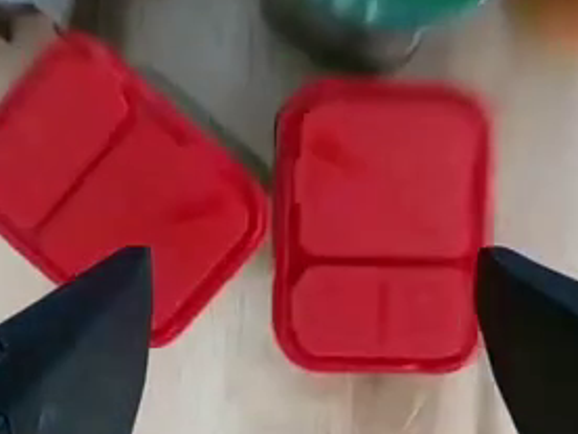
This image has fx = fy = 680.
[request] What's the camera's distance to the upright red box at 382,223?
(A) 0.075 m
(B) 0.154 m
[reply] (B)
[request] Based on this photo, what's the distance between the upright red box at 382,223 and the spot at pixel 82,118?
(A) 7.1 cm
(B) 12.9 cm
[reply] (A)
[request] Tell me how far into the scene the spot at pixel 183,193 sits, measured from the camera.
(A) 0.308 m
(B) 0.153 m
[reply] (B)
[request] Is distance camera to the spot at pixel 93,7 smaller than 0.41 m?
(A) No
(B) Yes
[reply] (B)
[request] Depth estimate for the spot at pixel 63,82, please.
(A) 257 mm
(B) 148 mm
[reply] (B)
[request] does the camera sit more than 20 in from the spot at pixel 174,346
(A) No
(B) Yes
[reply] (A)
